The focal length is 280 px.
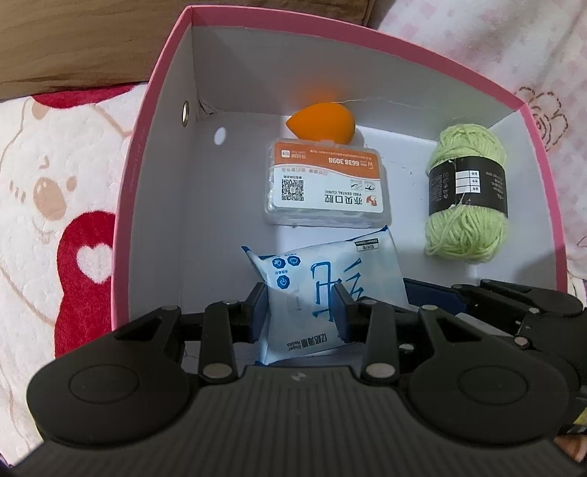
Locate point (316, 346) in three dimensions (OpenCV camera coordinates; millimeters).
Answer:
(13, 62, 151)

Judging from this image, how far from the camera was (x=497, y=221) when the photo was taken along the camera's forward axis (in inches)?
6.71

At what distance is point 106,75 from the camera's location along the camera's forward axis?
0.18 m

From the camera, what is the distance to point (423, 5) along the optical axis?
0.506 feet

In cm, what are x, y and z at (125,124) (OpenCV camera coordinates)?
(-14.3, -9.4, 19.1)

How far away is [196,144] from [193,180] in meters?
0.03

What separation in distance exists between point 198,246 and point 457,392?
0.575 feet

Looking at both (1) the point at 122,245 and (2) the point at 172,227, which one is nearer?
(1) the point at 122,245

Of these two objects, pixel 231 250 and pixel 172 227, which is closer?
pixel 172 227

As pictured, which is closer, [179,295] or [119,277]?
[119,277]

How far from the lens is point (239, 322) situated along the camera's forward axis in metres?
0.10

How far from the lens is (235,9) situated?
106 millimetres

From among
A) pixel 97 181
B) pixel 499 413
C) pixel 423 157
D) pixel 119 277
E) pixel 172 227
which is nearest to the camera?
pixel 499 413

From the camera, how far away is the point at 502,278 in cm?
20.8

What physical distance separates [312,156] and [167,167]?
9.6cm

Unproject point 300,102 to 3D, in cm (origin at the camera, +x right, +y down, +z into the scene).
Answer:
(0.5, -9.9, 18.9)

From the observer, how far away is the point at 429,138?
0.23 meters

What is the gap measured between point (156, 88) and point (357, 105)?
144 mm

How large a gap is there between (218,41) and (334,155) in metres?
0.11

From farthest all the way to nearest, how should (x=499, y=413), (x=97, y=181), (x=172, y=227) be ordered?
(x=97, y=181)
(x=172, y=227)
(x=499, y=413)

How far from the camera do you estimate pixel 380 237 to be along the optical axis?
7.03 inches

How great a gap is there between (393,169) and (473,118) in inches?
3.52

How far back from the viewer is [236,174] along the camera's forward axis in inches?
8.04
